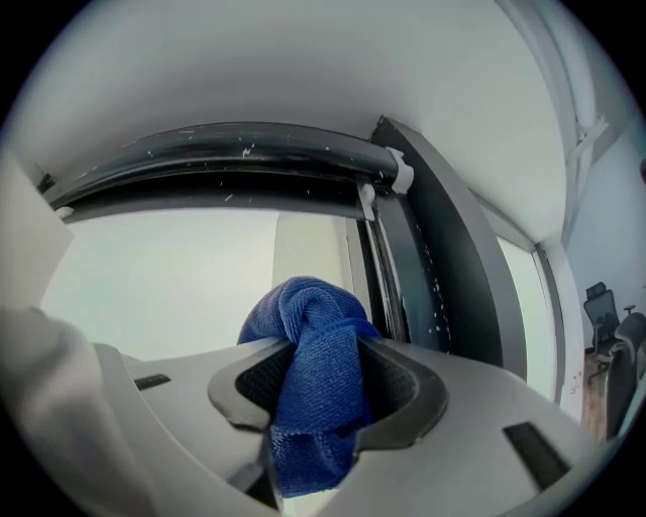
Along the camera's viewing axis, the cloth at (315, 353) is 7.5 cm out.
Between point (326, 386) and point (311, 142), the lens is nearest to point (326, 386).
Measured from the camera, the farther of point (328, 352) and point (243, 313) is point (243, 313).
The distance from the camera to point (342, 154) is 10.0 cm.
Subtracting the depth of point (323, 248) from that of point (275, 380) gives -11.6 cm.
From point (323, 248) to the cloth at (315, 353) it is 12.8 cm.
